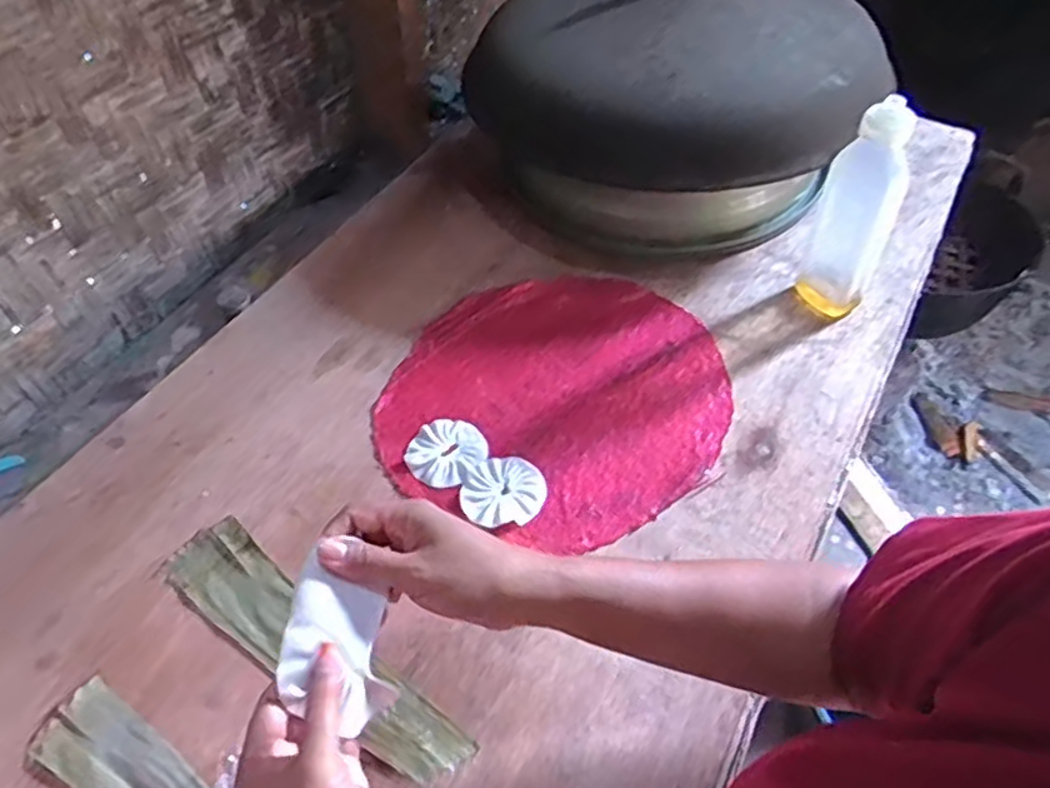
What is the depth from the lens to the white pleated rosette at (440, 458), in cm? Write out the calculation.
Edges: (416, 479), (472, 424)
Real span parallel to the image plane: about 7.5 cm
Apparent span = sqrt((472 - 416)^2 + (479 - 424)^2) = 78 px
Focal length: about 750 px
Depth = focal length * real span / apparent span = 750 * 7.5 / 78 = 72.1 cm
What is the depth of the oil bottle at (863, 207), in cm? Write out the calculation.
Edges: (896, 95), (822, 317)
Real span parallel to the image plane: about 22.9 cm
Apparent span = sqrt((896 - 822)^2 + (317 - 95)^2) = 234 px
Depth = focal length * real span / apparent span = 750 * 22.9 / 234 = 73.4 cm
